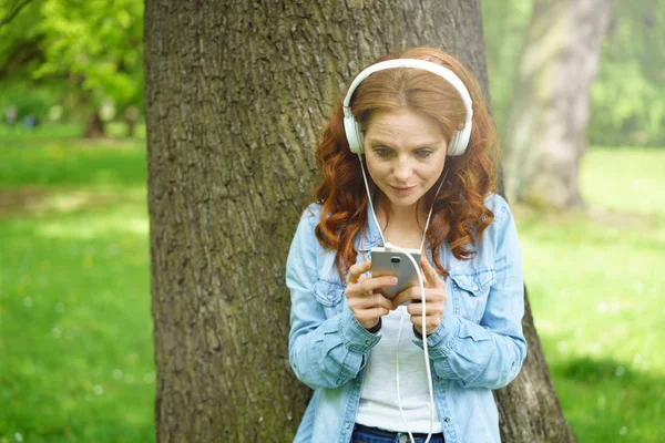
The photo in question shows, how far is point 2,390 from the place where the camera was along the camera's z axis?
5.11m

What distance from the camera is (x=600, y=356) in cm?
535

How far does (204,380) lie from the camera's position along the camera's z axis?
116 inches

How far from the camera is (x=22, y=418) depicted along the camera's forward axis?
4.66 metres

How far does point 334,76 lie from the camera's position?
107 inches

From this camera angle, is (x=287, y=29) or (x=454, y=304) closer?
(x=454, y=304)

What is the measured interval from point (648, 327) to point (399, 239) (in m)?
4.32

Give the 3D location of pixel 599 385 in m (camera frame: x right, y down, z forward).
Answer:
(1.81, 1.12, 4.82)

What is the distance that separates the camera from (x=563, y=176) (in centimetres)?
1171

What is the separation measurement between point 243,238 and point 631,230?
9.34 m

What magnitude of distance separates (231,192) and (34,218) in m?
10.7

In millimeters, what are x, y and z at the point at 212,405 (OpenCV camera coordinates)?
(-495, 760, 2930)

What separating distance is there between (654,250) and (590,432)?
5.86 m

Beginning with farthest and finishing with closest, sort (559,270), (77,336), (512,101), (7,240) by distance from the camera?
1. (512,101)
2. (7,240)
3. (559,270)
4. (77,336)

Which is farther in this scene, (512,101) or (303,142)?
(512,101)

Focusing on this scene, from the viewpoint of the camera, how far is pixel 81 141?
28.6 metres

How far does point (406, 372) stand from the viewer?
7.32 ft

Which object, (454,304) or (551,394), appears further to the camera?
(551,394)

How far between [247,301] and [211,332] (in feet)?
0.72

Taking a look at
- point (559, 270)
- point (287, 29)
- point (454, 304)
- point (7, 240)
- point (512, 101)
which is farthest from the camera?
point (512, 101)

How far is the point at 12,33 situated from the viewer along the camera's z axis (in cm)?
1181

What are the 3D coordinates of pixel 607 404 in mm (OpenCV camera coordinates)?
(1744, 1162, 4504)

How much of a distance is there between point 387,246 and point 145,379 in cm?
404
